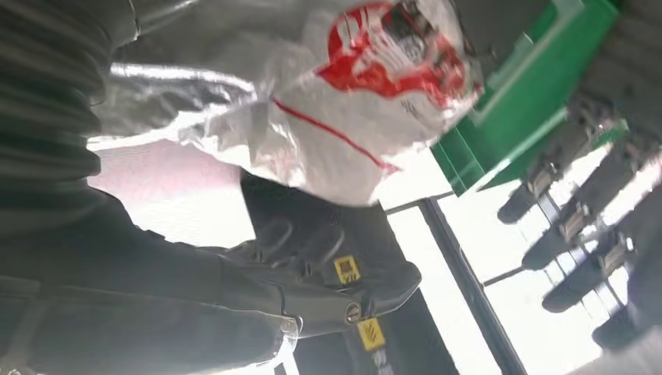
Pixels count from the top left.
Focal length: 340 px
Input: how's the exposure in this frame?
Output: Bright background blown out
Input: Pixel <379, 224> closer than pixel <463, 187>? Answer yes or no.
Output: Yes.
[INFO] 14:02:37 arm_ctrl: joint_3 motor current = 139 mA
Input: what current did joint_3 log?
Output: joint_3 logged 139 mA.
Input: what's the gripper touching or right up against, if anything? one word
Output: Bag
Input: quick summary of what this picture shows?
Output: A tilted view from a robot wrist camera shows dark mechanical fingers, a clear plastic package with red and white printing, and a green plastic object against a bright background.
